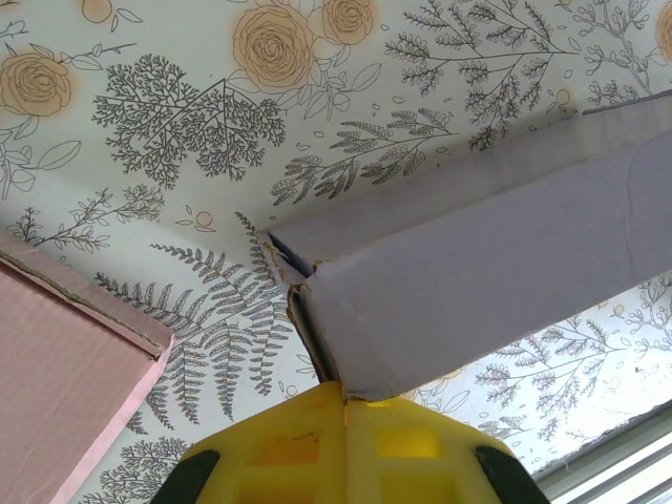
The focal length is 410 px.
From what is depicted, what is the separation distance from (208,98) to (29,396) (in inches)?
5.90

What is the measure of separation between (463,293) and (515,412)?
0.225 meters

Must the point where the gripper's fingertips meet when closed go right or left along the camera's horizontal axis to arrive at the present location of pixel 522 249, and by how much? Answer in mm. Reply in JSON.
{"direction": "right", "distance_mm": 39}

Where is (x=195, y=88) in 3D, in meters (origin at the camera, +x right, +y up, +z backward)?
(-0.068, 0.078, -0.193)

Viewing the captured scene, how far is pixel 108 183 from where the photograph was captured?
190 mm

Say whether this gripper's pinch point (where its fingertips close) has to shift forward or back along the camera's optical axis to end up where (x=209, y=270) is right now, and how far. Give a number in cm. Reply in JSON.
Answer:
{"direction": "forward", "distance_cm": 11.3}

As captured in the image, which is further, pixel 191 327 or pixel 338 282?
pixel 191 327

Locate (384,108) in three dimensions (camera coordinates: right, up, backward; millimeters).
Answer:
(24, 77, -218)

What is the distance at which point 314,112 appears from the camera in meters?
0.209

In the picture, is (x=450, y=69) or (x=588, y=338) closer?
(x=450, y=69)

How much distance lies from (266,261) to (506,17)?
19.1 cm

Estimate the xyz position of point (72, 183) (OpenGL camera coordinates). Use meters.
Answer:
(-0.122, 0.032, -0.186)

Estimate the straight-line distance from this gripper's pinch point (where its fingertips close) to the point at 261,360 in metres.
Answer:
0.137

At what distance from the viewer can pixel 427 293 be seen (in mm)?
88

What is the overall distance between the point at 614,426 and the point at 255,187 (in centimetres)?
30.6

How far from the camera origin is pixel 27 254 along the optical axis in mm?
168

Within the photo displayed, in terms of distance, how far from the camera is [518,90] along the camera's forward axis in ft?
0.777

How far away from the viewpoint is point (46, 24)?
175 mm

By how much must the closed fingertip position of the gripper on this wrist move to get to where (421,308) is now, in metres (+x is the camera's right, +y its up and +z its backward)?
(0.016, 0.023, 0.007)

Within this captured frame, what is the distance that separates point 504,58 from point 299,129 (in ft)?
0.415

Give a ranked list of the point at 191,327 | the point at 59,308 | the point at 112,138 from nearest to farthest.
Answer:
the point at 59,308
the point at 112,138
the point at 191,327

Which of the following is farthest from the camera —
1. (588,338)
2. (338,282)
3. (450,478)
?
(588,338)

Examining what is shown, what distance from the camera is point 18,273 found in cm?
15.7

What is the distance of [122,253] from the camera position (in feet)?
0.641

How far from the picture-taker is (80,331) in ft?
0.544

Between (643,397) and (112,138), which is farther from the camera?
(643,397)

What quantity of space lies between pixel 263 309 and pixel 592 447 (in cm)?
26.3
